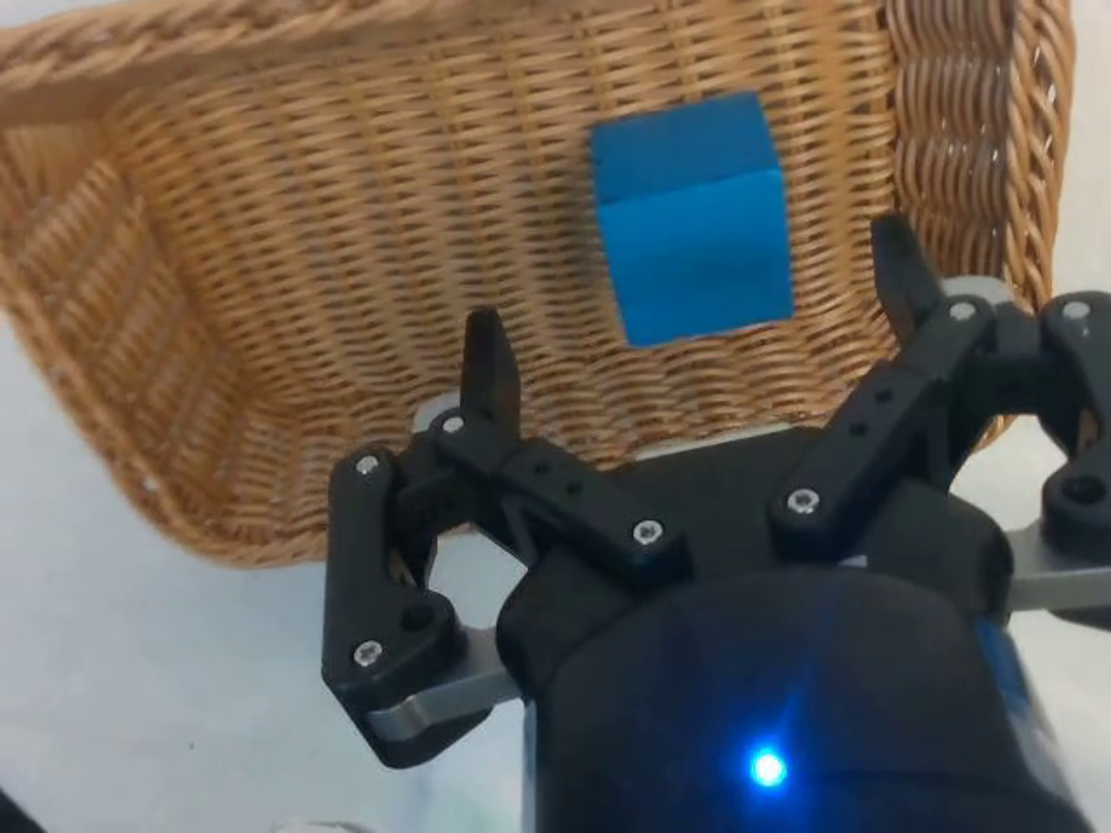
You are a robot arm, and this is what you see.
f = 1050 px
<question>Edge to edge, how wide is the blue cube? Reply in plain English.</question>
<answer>Around 51 mm across.</answer>
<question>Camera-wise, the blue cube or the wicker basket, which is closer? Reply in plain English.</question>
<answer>It's the blue cube.</answer>
